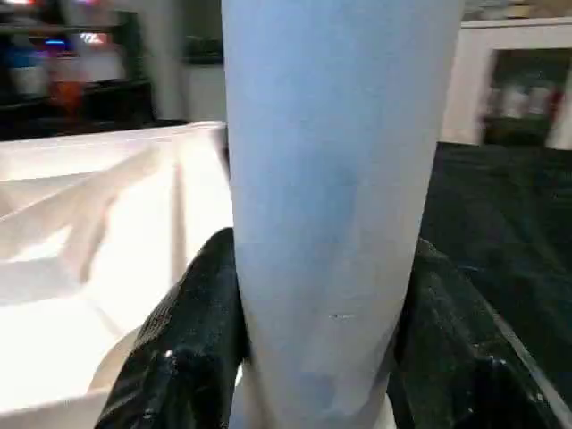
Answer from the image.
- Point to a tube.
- [335, 206]
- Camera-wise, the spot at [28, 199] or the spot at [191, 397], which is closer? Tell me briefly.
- The spot at [191, 397] is nearer.
